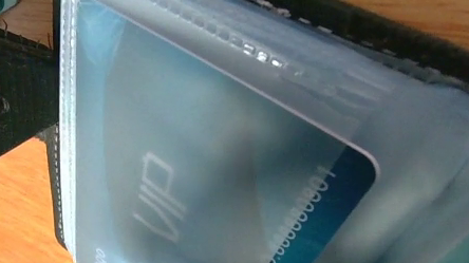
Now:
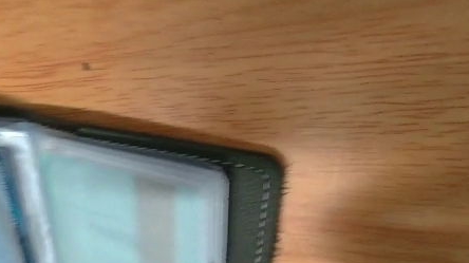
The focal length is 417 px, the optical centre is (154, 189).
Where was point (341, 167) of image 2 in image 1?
out of view
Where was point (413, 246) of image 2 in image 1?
out of view
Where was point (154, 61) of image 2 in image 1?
out of view
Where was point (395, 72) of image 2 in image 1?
out of view
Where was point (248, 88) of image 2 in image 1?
out of view
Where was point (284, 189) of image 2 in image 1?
out of view
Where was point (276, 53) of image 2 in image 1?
out of view
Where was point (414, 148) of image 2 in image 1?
out of view
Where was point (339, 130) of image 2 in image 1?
out of view
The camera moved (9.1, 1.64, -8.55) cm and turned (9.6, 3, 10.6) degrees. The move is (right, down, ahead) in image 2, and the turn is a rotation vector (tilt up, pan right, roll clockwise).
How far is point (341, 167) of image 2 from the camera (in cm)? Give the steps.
Match in image 1: out of view, so can't triangulate
Estimated depth ≈ 9.4 cm
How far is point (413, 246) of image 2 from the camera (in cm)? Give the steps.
Match in image 1: out of view, so can't triangulate
Estimated depth ≈ 9.4 cm
